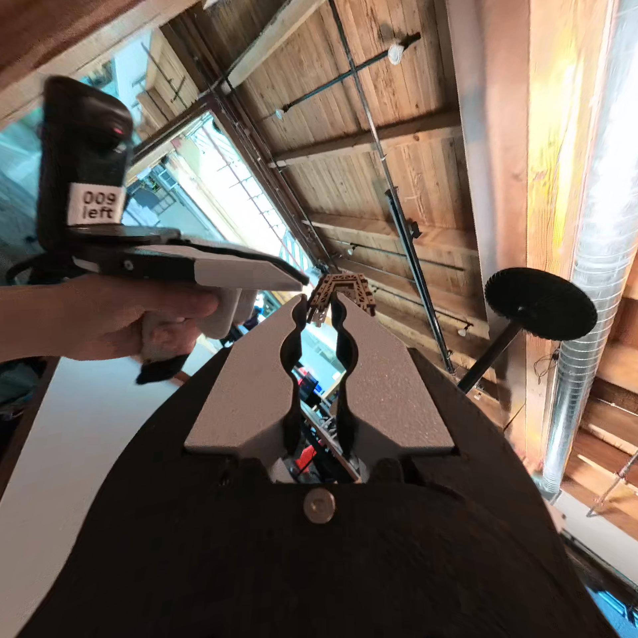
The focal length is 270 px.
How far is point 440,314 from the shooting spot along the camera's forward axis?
16.193ft

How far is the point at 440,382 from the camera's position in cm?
8.1

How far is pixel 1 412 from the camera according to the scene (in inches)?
16.33

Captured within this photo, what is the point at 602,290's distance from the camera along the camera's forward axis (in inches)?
65.65

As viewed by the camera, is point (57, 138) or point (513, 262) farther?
point (513, 262)

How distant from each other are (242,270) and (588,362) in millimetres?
3069

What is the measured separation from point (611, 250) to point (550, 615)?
216.2cm

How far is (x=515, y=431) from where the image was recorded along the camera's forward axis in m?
4.42

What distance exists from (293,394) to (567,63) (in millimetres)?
2074

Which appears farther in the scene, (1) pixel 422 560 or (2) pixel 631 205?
(2) pixel 631 205

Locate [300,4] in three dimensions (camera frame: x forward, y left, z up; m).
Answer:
(2.313, 0.159, 2.718)

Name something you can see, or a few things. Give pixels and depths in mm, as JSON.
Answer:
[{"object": "silver round duct", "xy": [594, 242], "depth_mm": 1486}]

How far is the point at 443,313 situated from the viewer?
15.825 ft

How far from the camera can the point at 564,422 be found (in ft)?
10.09

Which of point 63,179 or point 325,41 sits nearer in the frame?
point 63,179

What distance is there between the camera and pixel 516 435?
4481 mm

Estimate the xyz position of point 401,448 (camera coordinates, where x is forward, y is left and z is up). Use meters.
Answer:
(0.063, -0.019, -0.031)

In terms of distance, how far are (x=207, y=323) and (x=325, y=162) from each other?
466.0cm
